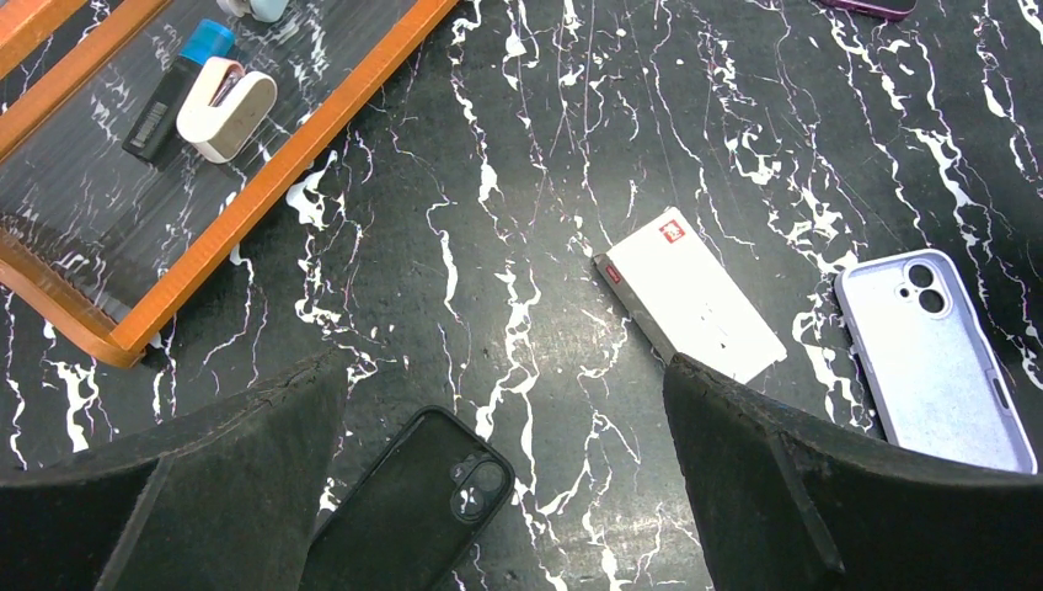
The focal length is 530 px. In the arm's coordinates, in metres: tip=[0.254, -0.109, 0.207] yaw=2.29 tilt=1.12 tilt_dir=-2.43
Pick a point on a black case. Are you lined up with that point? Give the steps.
Black case: pixel (411, 504)
Where the gripper would land if lowered straight down: (504, 403)
Error right in the image ≈ -0.056 m
Error up in the image ≈ -0.060 m
Image right, in the arm's axes = (cos(yaw), sin(yaw)) = (cos(2.29), sin(2.29)) = (-0.659, 0.752)
Image up, in the arm's axes = (-sin(yaw), cos(yaw)) = (-0.752, -0.659)
Move = error right × image right + error up × image up = -0.056 × (-0.659, 0.752) + (-0.060) × (-0.752, -0.659) = (0.082, -0.003) m
New position = tip + move = (0.254, -0.109) + (0.082, -0.003) = (0.336, -0.112) m
Distance to move = √(0.082² + (-0.003)²) = 0.082 m
Lined up (within 0.02 m)? 0.082 ≥ 0.02, so no
